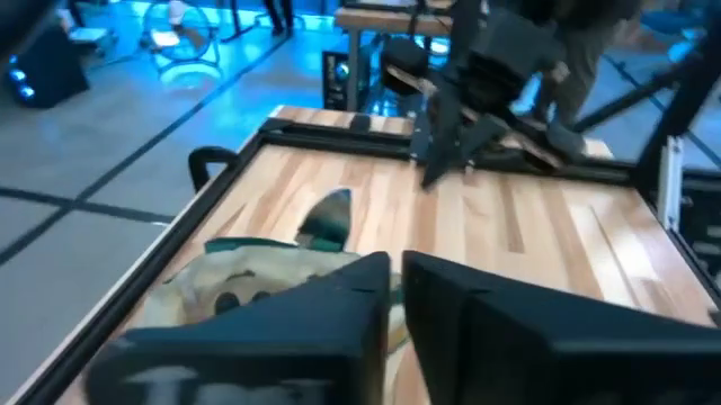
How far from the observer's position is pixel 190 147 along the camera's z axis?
2.487m

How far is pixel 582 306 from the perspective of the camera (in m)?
0.054

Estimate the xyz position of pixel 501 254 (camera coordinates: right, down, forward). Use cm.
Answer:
(20.0, 7.0, 52.3)

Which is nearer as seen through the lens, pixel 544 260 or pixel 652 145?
pixel 544 260

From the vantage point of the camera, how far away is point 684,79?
1.791 ft

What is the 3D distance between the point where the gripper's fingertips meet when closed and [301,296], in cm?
5.3

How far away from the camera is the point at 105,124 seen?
9.025 feet

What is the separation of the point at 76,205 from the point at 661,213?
2488 mm

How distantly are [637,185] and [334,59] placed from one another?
7.293 ft

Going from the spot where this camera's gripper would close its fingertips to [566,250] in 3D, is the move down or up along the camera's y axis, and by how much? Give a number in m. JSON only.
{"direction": "down", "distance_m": 0.046}

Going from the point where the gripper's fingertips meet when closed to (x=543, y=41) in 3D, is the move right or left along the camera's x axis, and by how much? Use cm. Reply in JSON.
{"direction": "right", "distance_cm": 11.6}

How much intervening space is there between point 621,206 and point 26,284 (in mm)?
2125

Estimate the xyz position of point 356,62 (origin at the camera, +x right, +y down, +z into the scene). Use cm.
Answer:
(-3.1, -75.2, 190.2)

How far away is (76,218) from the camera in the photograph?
74.30 inches

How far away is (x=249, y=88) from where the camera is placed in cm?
330.6

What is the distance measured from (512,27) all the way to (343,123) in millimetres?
588

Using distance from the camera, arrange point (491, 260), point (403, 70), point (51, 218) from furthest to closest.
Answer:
1. point (51, 218)
2. point (491, 260)
3. point (403, 70)

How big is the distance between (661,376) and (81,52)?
5162 mm

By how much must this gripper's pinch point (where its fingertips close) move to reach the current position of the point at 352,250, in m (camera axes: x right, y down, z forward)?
(-0.025, 0.045, 0.416)

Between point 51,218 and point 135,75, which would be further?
point 135,75

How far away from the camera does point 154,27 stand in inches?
148.30

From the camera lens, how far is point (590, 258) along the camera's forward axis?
0.520 metres

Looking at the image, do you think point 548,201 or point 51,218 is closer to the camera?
point 548,201

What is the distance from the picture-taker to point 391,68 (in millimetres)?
323

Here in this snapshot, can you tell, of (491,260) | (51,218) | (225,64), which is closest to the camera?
(491,260)

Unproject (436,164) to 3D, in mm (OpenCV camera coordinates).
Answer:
(62, -35, 307)

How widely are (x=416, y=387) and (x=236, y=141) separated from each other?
2.491m
